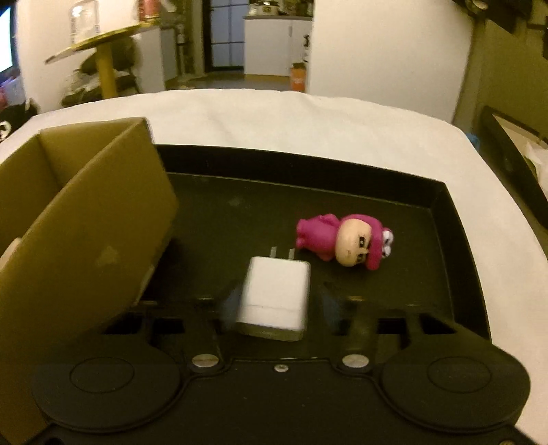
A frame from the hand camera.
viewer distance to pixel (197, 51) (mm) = 2361
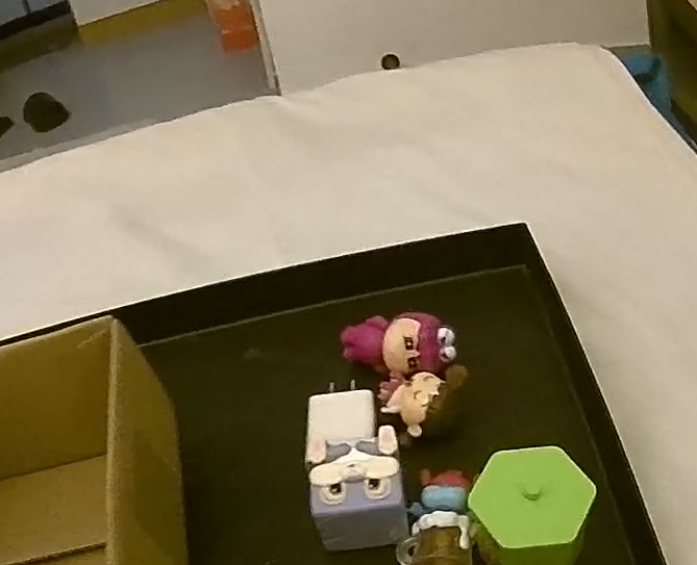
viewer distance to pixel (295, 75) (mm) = 1676
